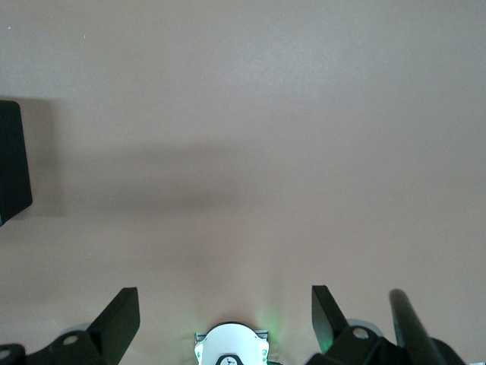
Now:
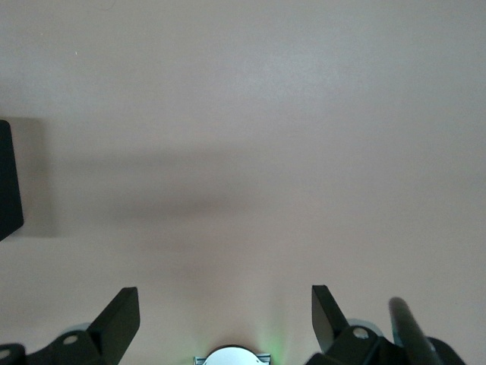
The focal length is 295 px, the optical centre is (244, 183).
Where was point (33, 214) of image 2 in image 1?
[41, 193]
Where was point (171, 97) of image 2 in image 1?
[177, 81]
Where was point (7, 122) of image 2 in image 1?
[16, 103]
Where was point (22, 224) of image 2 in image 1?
[31, 203]
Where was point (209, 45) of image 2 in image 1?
[213, 31]
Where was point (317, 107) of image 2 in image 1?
[316, 93]
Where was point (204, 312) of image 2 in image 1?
[205, 291]
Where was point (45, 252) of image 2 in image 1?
[53, 231]
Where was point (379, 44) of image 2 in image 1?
[377, 33]
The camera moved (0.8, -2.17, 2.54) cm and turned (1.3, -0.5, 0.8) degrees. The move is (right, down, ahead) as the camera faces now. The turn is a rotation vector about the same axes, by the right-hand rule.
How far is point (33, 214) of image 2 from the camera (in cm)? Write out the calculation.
Same point in image 1: (41, 193)
Lens distortion: small
With the camera's turn undone = (41, 193) rotated by (-1.3, 0.5, -0.8) degrees = (45, 202)
Disparity in x = 45 - 33 = 12 px
Pixels from centre = 45 - 244 = -199 px
Depth = (focal length * move right - pixels from centre * move ahead) / disparity = (295 * 0.8 - (-199) * 2.54) / 12 = (236 - (-505.46)) / 12 = 741.46 / 12 = 61.8 cm
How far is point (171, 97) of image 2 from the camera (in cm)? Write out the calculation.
Same point in image 1: (177, 81)
Lens distortion: small
With the camera's turn undone = (177, 81) rotated by (-1.3, 0.5, -0.8) degrees = (179, 90)
Disparity in x = 179 - 171 = 8 px, too small to triangulate
Depth: about 55.4 cm
